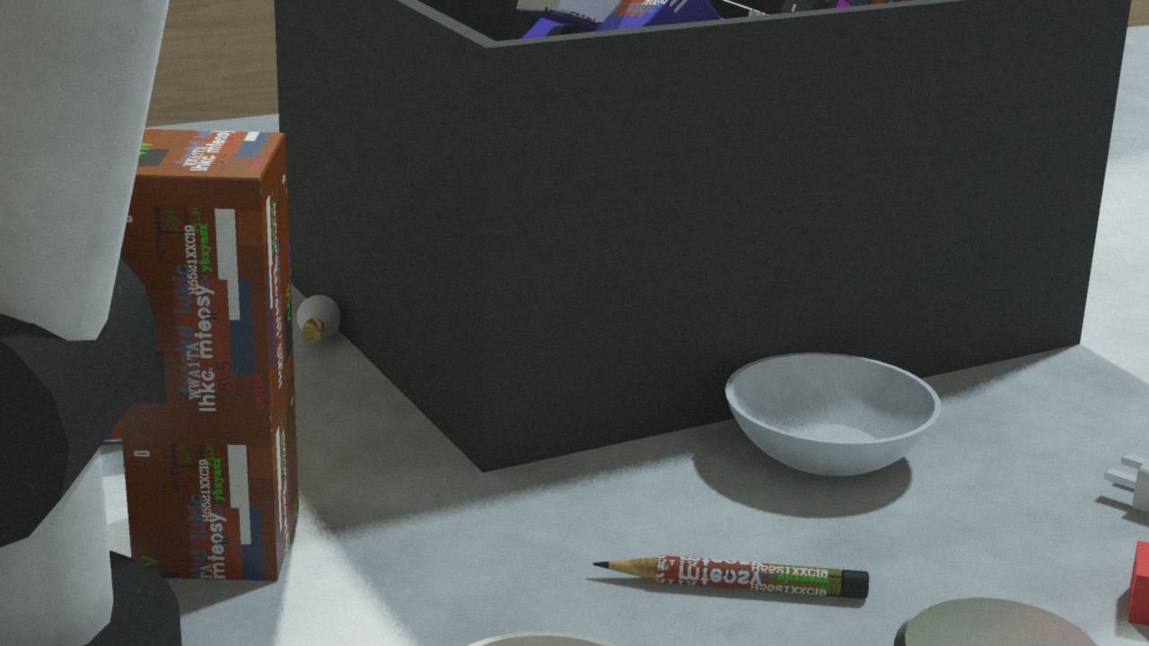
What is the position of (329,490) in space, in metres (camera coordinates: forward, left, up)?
(0.882, 0.121, -0.083)

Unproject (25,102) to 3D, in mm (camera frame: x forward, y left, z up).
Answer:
(585, 180, 72)

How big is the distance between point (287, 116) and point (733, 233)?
31.7 cm

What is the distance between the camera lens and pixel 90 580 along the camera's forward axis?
2.243 ft

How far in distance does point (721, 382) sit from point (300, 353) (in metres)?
0.252

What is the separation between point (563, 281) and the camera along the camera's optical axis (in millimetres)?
885

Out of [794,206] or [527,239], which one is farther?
[794,206]

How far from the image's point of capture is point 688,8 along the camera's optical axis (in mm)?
981

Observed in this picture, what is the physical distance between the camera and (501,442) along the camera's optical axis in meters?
0.902

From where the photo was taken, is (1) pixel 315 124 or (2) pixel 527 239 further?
(1) pixel 315 124

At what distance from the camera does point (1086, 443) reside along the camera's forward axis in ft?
3.129

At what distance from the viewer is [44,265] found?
613mm

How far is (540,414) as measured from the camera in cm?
90.8

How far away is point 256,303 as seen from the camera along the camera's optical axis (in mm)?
749

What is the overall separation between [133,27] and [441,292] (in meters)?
0.343

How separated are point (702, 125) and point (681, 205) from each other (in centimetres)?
4.2

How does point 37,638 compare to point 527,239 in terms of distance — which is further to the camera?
point 527,239
